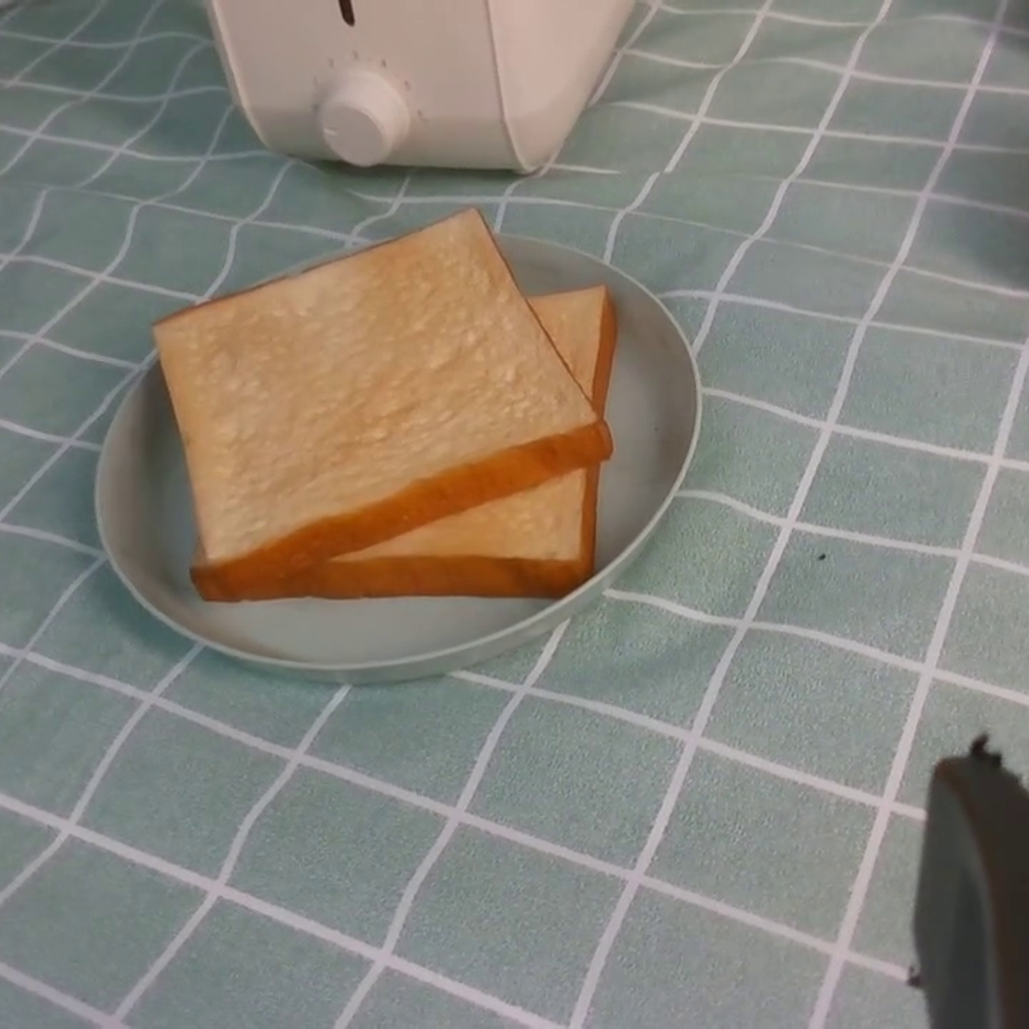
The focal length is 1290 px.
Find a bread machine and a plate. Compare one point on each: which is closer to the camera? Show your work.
Bread machine: at (439, 83), depth ≈ 45.8 cm
Plate: at (337, 640), depth ≈ 36.5 cm
Depths: 36.5 < 45.8
Closer to the camera: plate
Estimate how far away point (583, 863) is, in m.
0.309
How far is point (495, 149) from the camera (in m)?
0.475
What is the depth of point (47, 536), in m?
0.413
